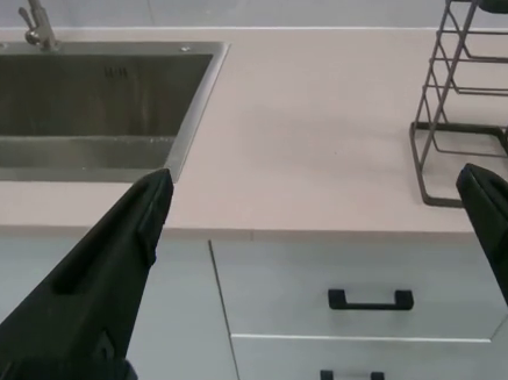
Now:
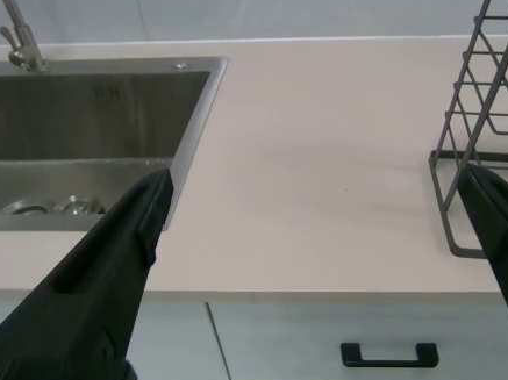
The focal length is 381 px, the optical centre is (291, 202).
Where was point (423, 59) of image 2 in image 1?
[408, 50]
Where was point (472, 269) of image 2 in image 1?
[443, 215]
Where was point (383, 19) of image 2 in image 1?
[372, 13]
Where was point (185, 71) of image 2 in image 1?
[190, 54]
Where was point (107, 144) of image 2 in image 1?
[113, 122]
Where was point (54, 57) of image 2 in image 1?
[65, 39]
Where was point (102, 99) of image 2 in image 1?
[111, 79]
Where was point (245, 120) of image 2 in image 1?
[245, 96]
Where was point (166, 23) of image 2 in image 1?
[171, 11]
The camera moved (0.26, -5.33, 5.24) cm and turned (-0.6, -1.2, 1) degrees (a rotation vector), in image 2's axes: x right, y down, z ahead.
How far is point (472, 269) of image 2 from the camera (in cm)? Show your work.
Match in image 1: (443, 215)
Lens distortion: small
With the camera's turn undone = (443, 215) rotated by (0.6, 1.2, -1) degrees = (452, 208)
Disparity in y = 208 - 269 = -61 px
Pixels from centre = 208 - 202 = 6 px
Depth = (focal length × move down - pixels from centre × move ahead) / disparity = (381 × (-5.33) - 6 × 5.24) / (-61) = (-2030.73 - 31.44) / (-61) = -2062.17 / (-61) = 33.8 cm
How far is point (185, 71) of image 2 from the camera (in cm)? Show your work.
Match in image 1: (190, 54)
Lens distortion: small
With the camera's turn undone = (190, 54) rotated by (0.6, 1.2, -1) degrees = (196, 52)
Disparity in y = 52 - 71 = -19 px
Pixels from centre = 52 - 202 = -150 px
Depth = (focal length × move down - pixels from centre × move ahead) / disparity = (381 × (-5.33) - (-150) × 5.24) / (-19) = (-2030.73 - (-786)) / (-19) = -1244.73 / (-19) = 65.5 cm
